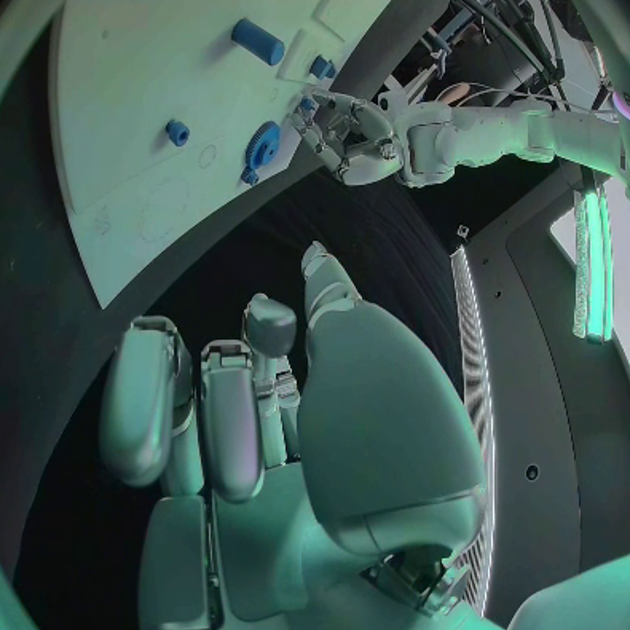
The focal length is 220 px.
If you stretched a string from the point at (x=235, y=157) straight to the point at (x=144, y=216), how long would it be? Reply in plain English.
It's about 13.5 cm.
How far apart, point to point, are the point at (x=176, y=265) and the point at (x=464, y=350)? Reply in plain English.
Around 254.1 cm.
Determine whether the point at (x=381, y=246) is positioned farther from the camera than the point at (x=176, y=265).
Yes
